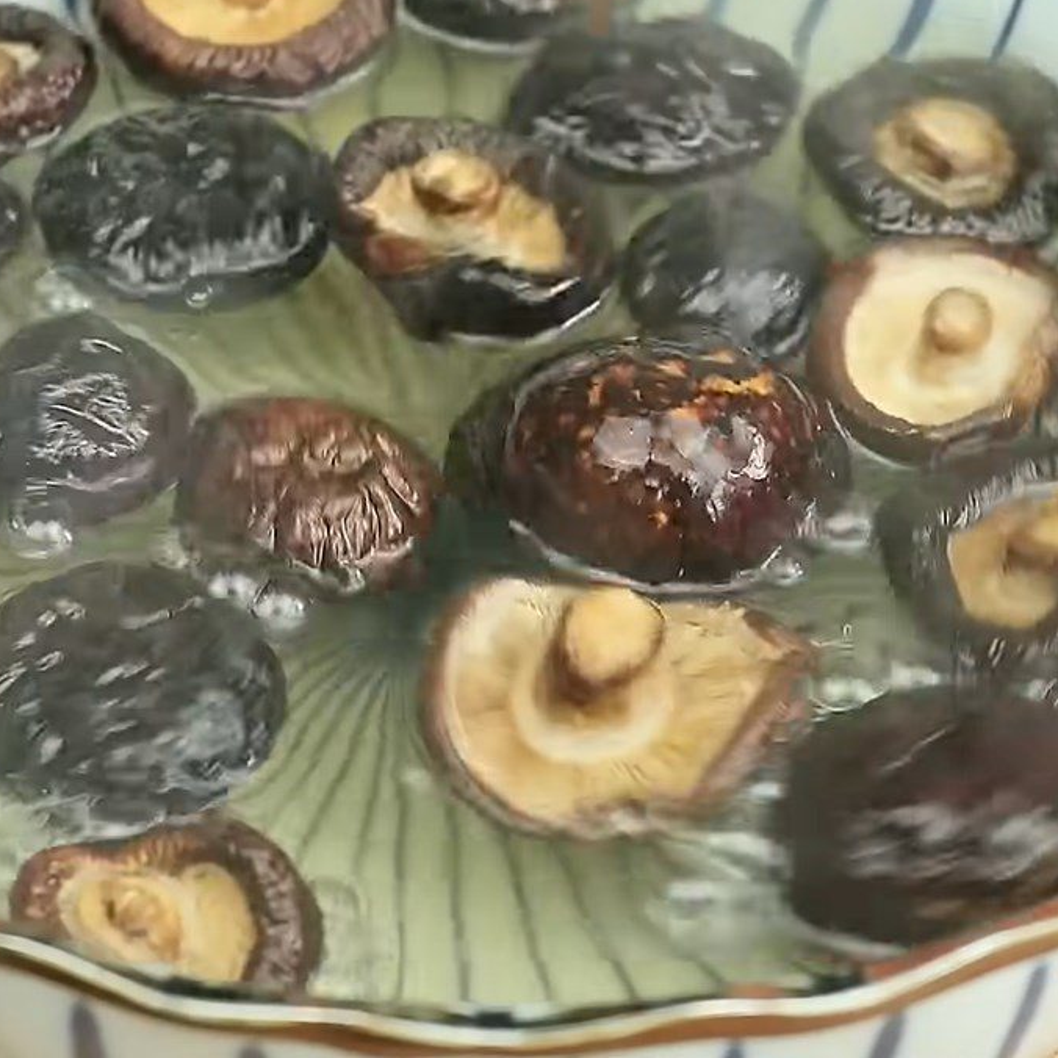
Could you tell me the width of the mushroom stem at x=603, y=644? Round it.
1 cm
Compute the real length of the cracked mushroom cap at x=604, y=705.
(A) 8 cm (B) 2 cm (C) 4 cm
(C)
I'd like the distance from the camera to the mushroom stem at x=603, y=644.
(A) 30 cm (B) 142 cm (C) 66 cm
(A)
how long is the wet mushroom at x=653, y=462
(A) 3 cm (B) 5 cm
(B)
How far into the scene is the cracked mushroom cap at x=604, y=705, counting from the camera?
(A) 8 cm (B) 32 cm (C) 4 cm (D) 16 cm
(B)
